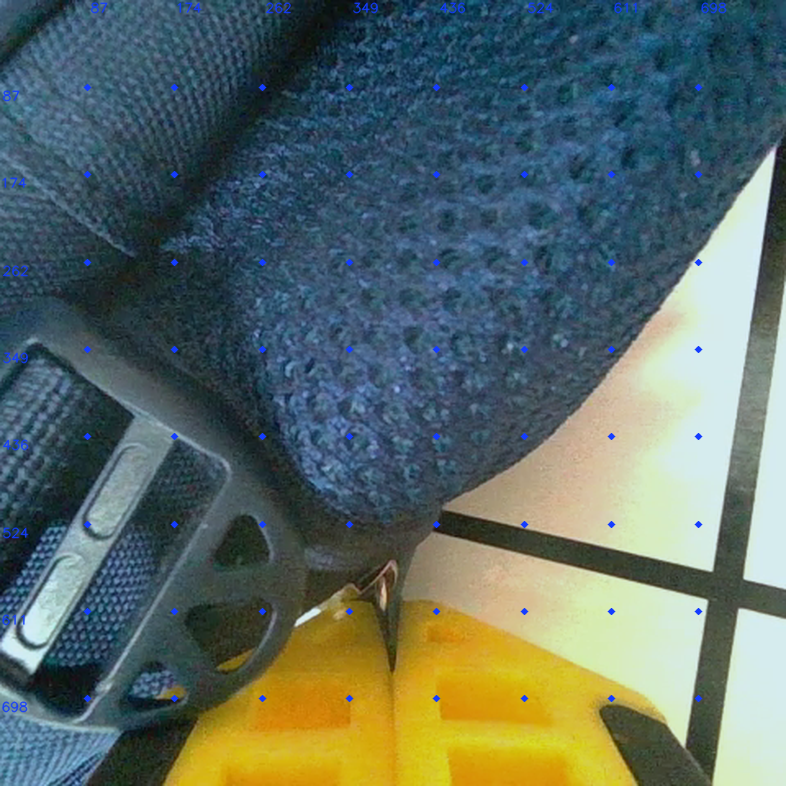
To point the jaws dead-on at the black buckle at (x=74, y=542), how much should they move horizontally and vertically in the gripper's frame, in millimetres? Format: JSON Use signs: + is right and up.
{"right_mm": -29, "up_mm": 35}

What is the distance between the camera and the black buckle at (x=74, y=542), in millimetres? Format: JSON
{"value_mm": 57}

